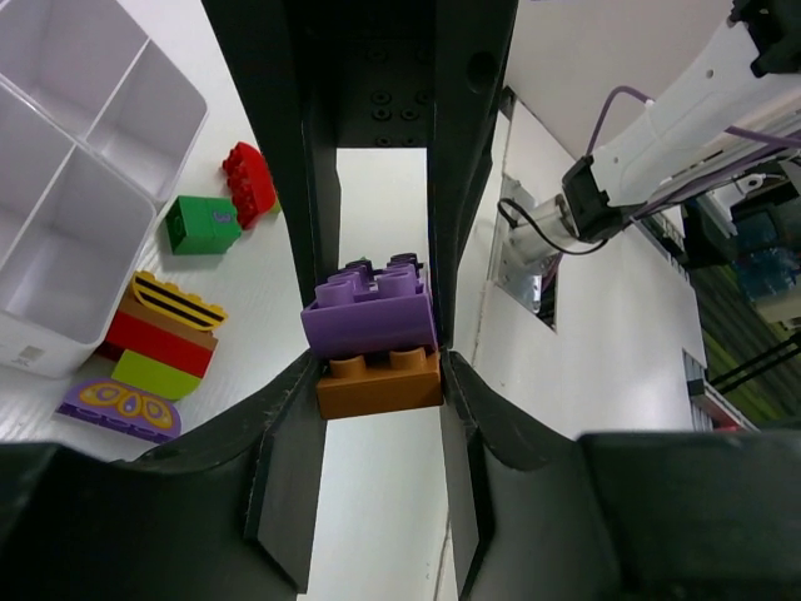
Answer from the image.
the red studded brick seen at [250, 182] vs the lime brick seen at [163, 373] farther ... the red studded brick
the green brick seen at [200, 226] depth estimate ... 340 millimetres
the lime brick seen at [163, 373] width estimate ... 17 millimetres
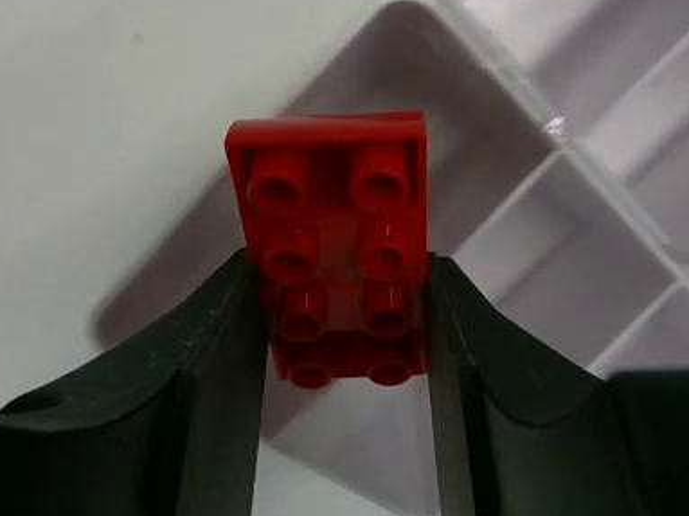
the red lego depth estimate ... 126 millimetres
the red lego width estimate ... 33 millimetres
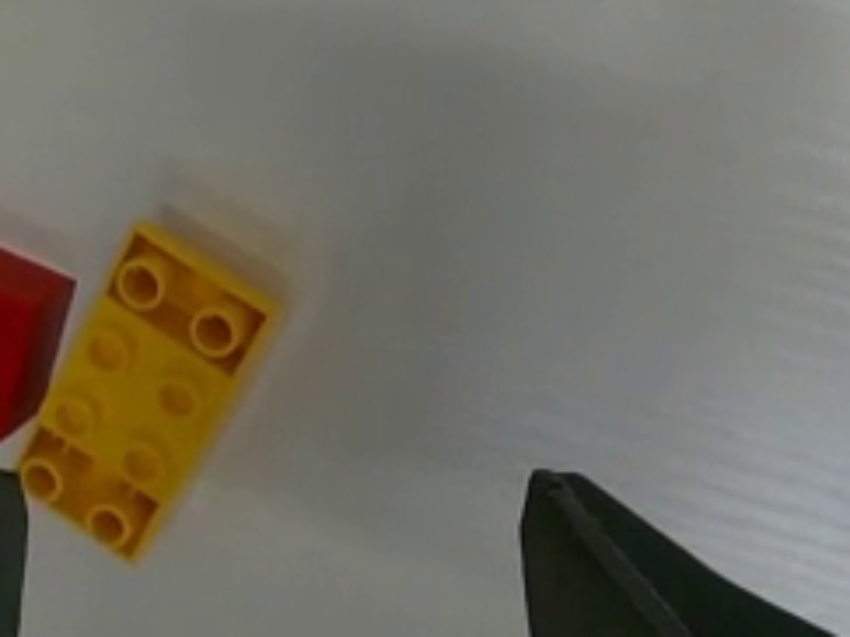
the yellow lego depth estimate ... 258 millimetres
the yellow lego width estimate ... 32 millimetres
